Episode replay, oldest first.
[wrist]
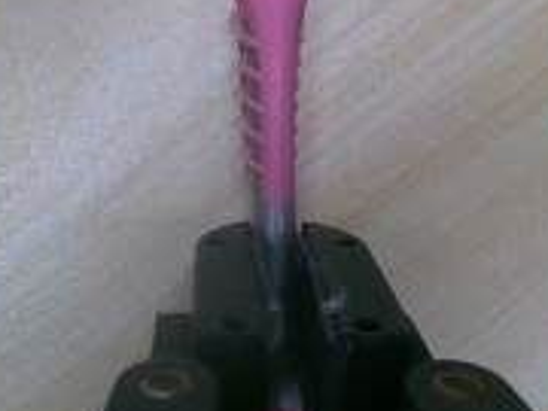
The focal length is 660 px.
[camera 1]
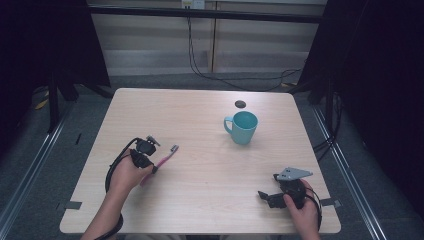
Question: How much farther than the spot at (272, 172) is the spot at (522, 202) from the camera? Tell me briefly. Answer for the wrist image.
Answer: Just about 0.024 metres.

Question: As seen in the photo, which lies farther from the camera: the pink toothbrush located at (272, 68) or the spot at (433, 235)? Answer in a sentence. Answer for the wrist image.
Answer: The spot at (433, 235) is further.

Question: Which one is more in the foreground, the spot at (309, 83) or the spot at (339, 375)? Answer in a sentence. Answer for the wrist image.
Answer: That would be the spot at (339, 375).

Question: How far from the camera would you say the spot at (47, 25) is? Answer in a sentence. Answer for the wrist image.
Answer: I'd estimate 0.110 metres.

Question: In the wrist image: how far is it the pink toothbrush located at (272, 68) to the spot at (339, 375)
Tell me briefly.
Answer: 0.045 metres

